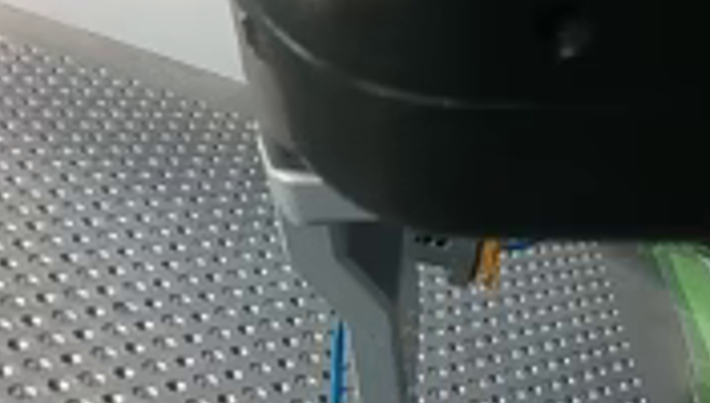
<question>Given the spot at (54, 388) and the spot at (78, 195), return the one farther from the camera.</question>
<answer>the spot at (78, 195)</answer>
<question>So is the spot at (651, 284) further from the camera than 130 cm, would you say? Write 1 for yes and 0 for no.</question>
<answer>0</answer>
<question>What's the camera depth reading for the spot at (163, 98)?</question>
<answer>78.2 cm</answer>
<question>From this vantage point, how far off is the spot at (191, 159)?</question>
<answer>70.9 cm</answer>
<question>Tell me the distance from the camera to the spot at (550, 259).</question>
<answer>73.0 cm</answer>
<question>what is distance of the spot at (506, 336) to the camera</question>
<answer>62.3 cm</answer>
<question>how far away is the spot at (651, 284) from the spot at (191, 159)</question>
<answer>28.6 cm</answer>
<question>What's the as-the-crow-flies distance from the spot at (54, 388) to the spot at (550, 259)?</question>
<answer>34.2 cm</answer>
